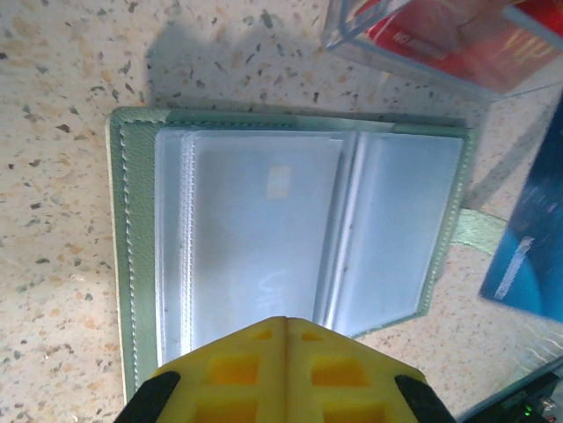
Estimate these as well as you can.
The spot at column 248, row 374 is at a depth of 73 mm.
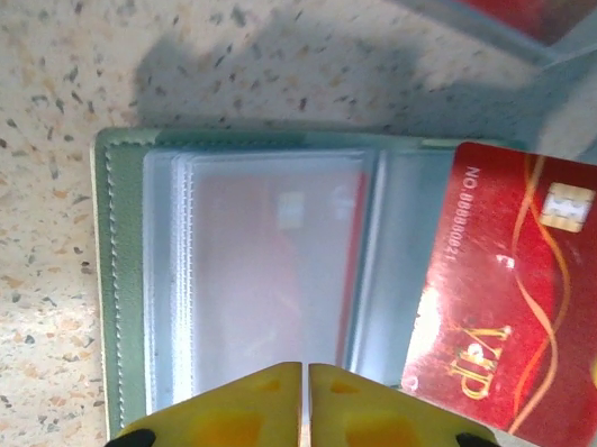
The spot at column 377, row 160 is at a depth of 136 mm.
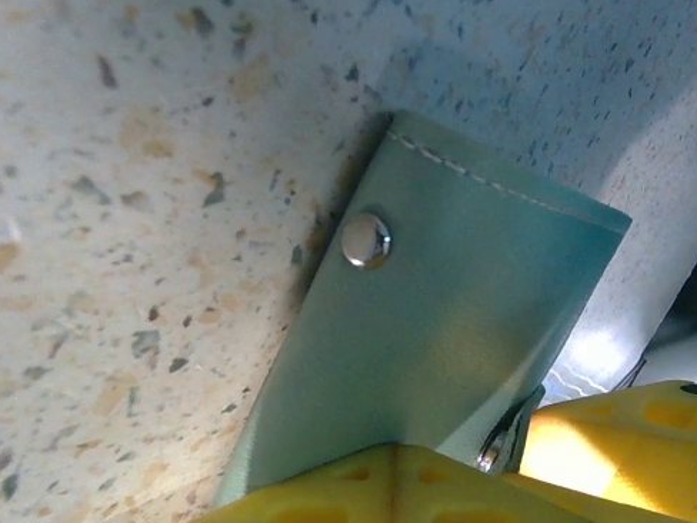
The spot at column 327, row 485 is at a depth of 75 mm.
